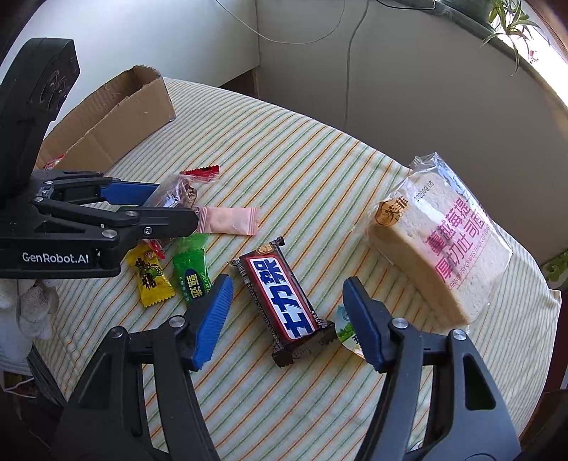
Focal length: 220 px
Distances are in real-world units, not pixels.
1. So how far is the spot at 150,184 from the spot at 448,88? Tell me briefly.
Somewhere around 528 mm.
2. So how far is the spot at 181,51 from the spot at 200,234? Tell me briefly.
Somewhere around 465 mm.
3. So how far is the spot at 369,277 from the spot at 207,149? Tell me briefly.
Somewhere around 182 mm.
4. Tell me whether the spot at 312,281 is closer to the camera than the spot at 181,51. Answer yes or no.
yes
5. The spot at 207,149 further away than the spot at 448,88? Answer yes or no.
no
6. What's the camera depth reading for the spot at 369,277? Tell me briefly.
141 mm from the camera.
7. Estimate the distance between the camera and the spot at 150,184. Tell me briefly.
Maybe 151 mm.
